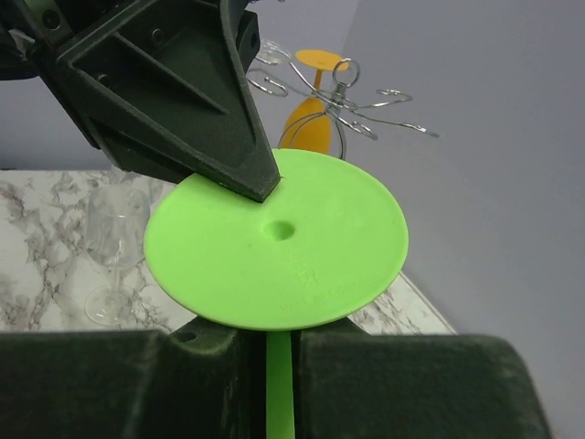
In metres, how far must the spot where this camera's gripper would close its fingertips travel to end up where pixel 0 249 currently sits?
0.523

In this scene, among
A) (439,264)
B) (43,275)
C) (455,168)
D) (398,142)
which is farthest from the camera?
(398,142)

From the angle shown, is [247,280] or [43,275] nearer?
[247,280]

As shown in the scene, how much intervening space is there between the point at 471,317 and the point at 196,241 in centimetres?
68.6

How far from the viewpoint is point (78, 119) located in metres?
0.146

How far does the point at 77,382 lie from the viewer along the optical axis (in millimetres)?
31

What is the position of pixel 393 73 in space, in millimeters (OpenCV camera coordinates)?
(205, -310, 744)

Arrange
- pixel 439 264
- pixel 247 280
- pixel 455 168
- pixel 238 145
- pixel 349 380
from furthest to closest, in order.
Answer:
pixel 439 264 > pixel 455 168 > pixel 238 145 > pixel 247 280 > pixel 349 380

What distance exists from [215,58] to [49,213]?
560 mm

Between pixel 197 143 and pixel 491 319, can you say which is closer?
pixel 197 143

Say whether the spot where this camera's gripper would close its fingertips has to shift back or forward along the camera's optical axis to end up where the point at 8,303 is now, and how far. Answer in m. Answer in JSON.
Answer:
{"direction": "forward", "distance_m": 0.285}

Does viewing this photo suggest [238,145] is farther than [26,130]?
No

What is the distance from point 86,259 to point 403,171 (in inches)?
23.69

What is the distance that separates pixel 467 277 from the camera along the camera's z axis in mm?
659

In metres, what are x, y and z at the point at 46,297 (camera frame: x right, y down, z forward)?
(-0.320, 0.097, 0.455)

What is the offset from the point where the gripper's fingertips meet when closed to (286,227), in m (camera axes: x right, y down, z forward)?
(0.003, -0.018, -0.040)

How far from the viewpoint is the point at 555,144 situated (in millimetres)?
523

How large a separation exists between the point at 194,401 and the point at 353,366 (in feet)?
0.106

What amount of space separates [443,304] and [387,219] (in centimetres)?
67.9

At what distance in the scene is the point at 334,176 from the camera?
11.9 centimetres

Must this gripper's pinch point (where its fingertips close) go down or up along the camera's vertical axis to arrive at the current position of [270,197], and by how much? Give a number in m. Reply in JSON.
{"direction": "up", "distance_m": 0.027}

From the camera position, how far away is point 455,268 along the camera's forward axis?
2.224ft

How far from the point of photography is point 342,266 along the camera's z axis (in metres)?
0.095

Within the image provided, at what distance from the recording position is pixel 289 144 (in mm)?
540

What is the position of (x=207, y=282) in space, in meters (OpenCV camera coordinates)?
(-0.023, 0.015, 0.092)

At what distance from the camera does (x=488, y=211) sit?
2.015 ft

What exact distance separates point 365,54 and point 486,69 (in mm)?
292
